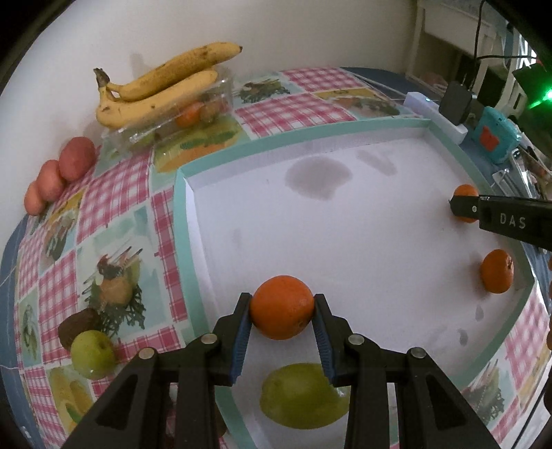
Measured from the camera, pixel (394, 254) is 5.6 in away.
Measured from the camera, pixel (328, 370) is 2.7 in away.
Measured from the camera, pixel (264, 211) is 6.4 in away.
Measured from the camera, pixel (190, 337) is 5.0 in away.
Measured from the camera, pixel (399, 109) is 9.1 in away.
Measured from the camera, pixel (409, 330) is 4.7 in away.
